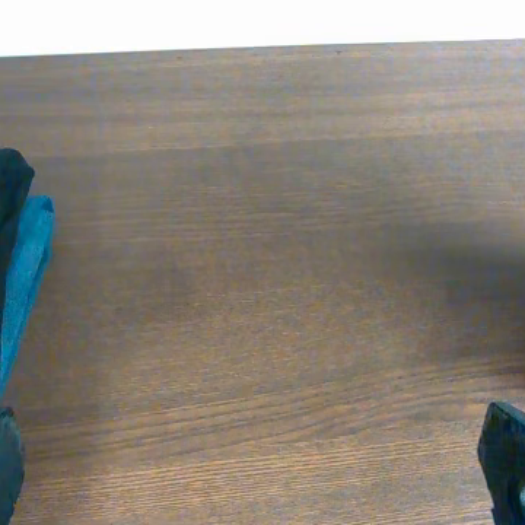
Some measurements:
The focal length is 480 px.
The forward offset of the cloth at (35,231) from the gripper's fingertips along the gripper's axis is 26.8 centimetres.
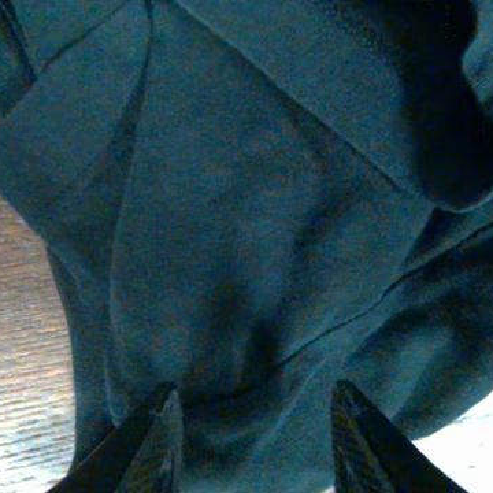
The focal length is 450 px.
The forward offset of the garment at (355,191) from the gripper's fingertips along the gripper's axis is 4.9 centimetres.
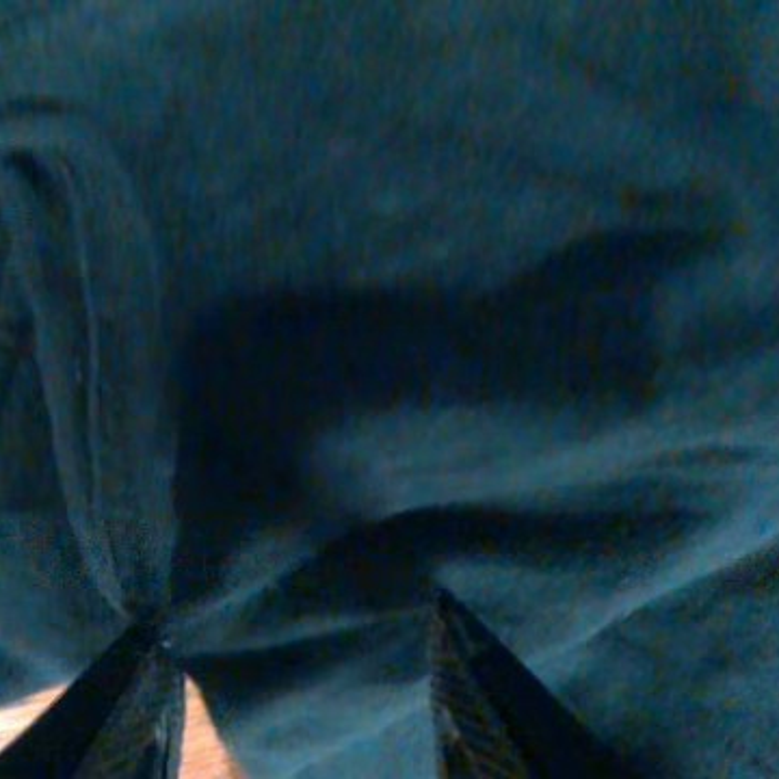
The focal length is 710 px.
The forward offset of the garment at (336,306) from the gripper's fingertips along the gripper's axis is 2.2 centimetres.
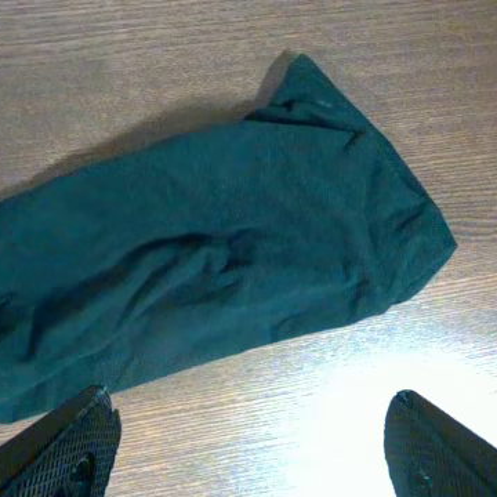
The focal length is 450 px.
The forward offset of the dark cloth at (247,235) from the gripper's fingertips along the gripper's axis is 19.1 centimetres.
